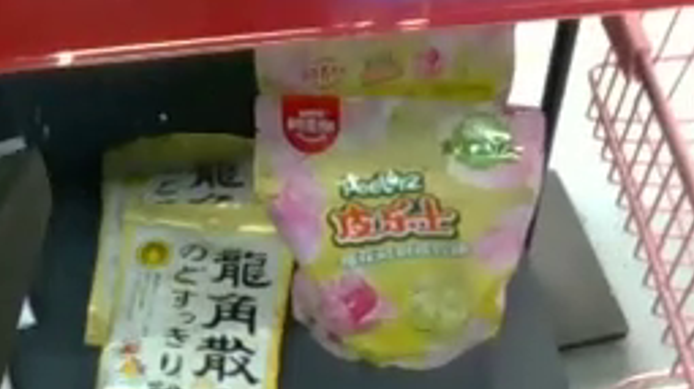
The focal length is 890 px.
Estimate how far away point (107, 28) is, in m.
0.283
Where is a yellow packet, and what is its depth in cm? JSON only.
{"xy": [197, 330], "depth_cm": 62.8}
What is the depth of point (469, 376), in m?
0.627
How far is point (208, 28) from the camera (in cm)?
28.6
